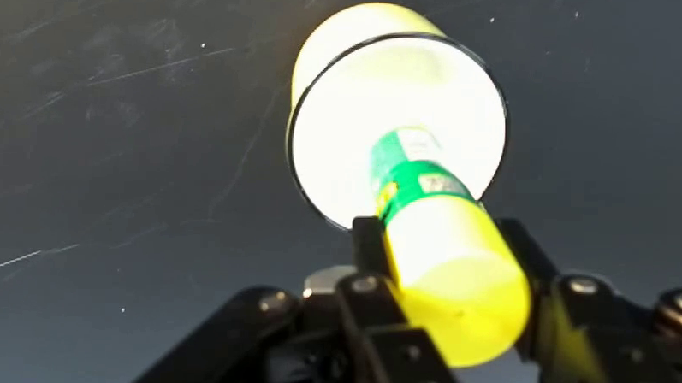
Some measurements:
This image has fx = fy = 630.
> Give the depth of the glue stick at column 459, row 272 relative to the camera. In centimeters, please. Format: JSON
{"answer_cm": 13.7}
> Taking depth into account, what's the distance between the glue stick at column 459, row 272 and point column 595, row 24 (centimeters)? Format: JSON
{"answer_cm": 25.8}
> Say the depth of point column 595, row 24. In centimeters, please. Format: JSON
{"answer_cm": 34.2}
> the depth at point column 154, row 61 (centimeters)? Format: JSON
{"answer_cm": 32.9}
> Estimate the camera's range to point column 403, row 70. In centimeters, please. Format: JSON
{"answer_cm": 25.2}
